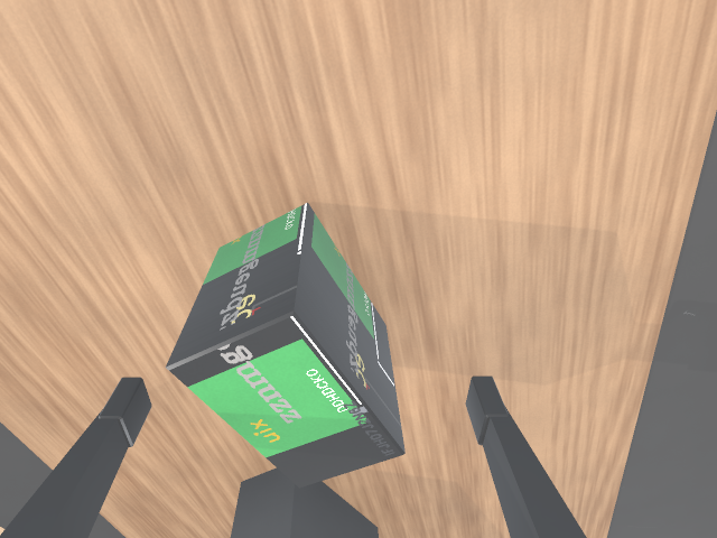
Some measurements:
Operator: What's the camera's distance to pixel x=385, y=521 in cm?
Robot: It's about 28.4 centimetres away.
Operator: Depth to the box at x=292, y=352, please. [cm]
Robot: I'd say 10.7 centimetres.
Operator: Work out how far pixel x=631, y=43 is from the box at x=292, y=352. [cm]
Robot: About 13.5 centimetres.
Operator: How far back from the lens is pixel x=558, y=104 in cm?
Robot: It's 13.8 centimetres away.
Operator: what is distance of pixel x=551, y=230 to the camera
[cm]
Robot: Maybe 16.4 centimetres.
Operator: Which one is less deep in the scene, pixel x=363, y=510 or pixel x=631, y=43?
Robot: Closer: pixel x=631, y=43
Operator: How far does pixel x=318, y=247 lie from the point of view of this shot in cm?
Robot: 14.1 centimetres or so.
